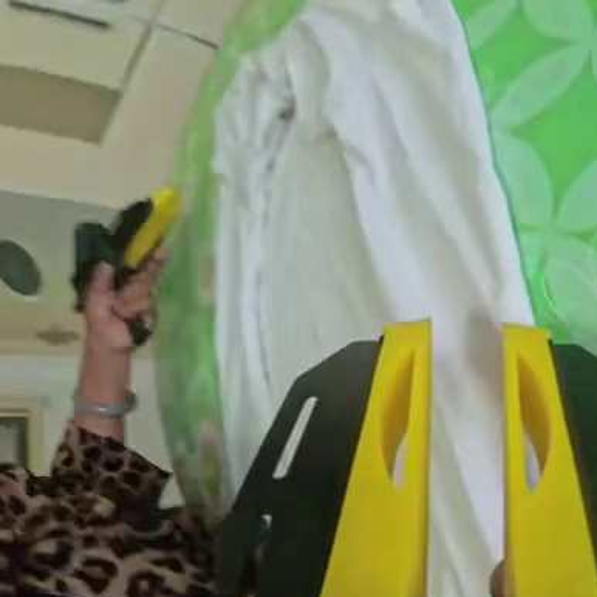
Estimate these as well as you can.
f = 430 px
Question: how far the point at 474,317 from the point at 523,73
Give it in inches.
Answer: 6.0 inches.

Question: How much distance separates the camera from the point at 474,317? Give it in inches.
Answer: 8.1 inches.

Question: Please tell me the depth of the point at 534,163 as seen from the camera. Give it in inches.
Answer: 7.9 inches.

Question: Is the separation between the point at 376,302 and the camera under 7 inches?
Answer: No.

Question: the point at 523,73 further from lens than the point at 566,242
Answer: Yes.

